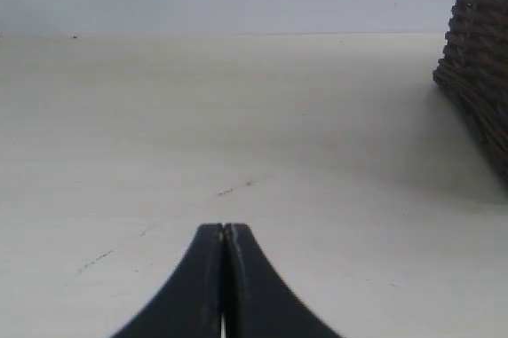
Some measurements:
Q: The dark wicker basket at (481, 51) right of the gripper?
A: Yep
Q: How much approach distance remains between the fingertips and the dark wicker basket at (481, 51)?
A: About 34.7 centimetres
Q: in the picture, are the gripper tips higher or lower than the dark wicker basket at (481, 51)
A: Lower
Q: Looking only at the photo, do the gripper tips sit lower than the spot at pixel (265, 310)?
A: Nope
